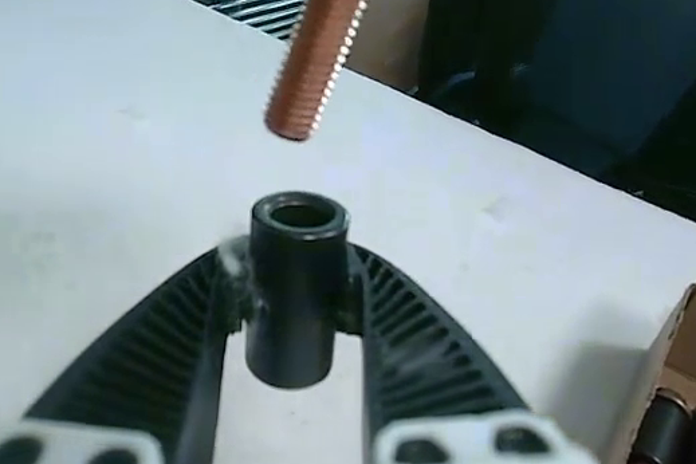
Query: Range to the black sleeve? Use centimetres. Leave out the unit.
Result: 12.0
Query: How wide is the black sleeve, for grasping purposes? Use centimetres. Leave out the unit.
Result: 1.9
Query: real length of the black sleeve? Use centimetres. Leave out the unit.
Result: 4.1
